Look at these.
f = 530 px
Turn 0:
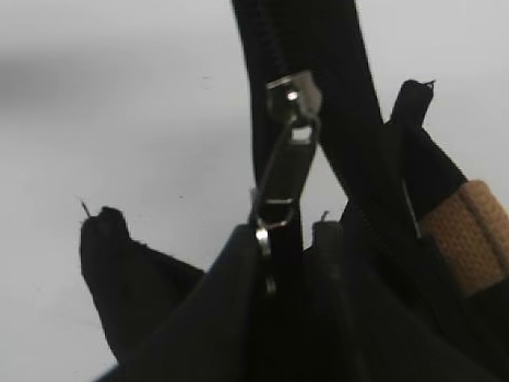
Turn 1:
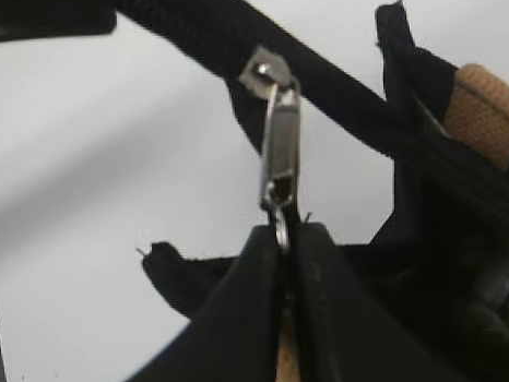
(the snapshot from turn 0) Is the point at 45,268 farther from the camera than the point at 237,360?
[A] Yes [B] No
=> A
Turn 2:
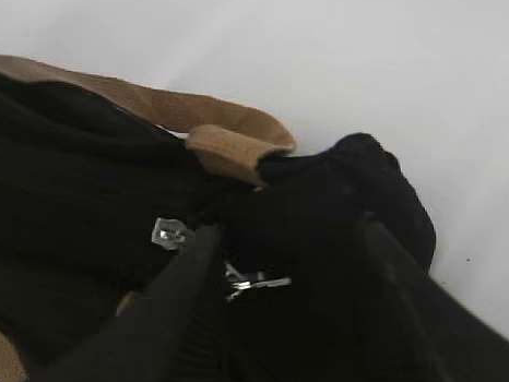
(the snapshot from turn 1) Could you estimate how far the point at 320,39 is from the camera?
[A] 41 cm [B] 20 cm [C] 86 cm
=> A
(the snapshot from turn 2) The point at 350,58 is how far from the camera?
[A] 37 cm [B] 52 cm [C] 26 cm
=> A
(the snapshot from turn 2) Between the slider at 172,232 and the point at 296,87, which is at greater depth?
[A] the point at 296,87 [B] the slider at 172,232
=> A
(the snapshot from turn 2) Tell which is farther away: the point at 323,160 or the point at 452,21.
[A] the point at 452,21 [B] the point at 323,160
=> A
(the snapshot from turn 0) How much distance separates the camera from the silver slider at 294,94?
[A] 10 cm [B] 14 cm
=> A
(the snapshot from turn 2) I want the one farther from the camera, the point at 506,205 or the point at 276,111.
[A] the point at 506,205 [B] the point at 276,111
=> B
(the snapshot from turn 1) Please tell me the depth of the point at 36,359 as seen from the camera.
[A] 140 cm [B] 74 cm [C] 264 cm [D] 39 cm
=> D
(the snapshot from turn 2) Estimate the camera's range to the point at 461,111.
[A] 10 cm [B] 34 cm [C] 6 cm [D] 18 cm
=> B
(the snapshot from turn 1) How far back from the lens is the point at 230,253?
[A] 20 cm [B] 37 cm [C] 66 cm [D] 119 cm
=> B
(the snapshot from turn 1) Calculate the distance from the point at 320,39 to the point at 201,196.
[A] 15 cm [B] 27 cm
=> A
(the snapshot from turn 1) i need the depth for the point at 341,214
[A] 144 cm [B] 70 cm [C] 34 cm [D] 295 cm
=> C
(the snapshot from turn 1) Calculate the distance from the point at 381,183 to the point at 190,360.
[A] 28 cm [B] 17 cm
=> A
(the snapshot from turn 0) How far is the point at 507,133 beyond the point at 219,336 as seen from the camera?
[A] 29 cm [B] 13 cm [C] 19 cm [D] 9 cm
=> A
